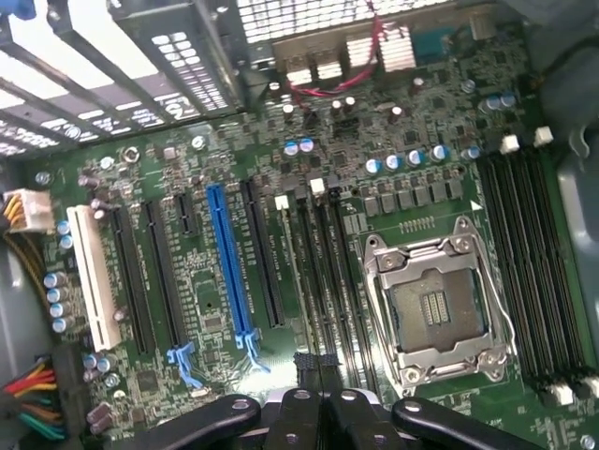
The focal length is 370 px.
Relative to the camera, is the ram @ 298,284 farther off than the surface at 79,47? Reply YES or NO.
YES
how far is it the ram @ 298,284 to the surface at 419,123
No need to be exact.
Straight line: 13 cm.
How far do you reckon the surface at 582,410 is from the surface at 138,116? No need to be exact.
Just about 32 cm.
Guess how far the surface at 582,410 is from the lens. No need to be exact.
About 23 cm from the camera.
